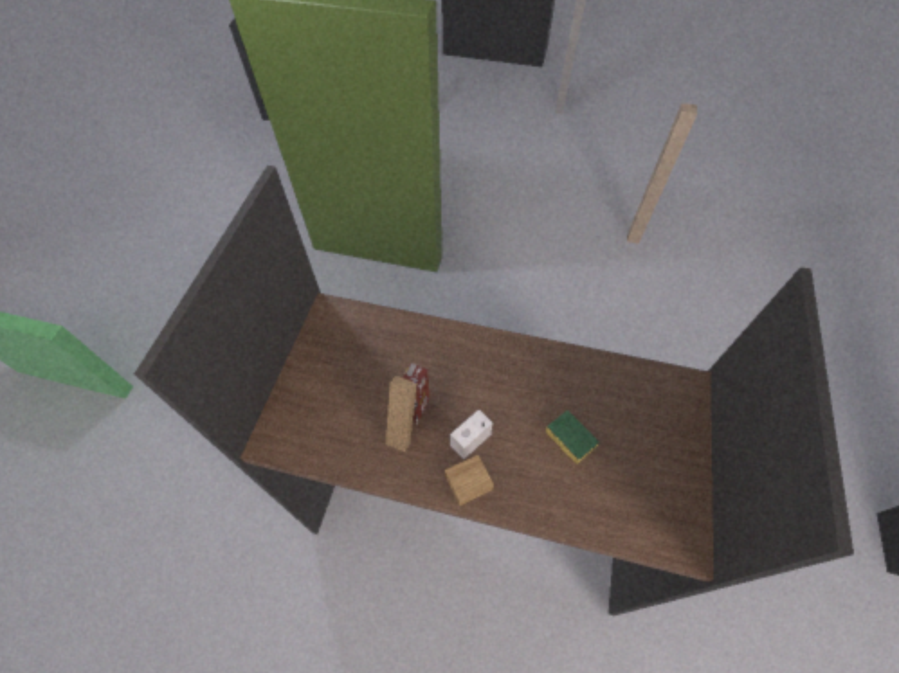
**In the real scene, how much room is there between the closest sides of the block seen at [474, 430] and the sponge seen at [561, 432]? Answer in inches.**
5.2 inches.

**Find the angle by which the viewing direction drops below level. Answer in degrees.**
58°.

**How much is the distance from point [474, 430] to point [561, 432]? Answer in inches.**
8.2 inches.

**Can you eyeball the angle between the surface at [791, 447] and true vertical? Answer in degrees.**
0°.

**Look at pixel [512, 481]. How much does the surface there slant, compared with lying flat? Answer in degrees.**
0°.

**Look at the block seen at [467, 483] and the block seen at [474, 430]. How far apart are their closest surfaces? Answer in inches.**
0.6 inches.

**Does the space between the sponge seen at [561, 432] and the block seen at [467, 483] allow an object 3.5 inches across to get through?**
Yes.

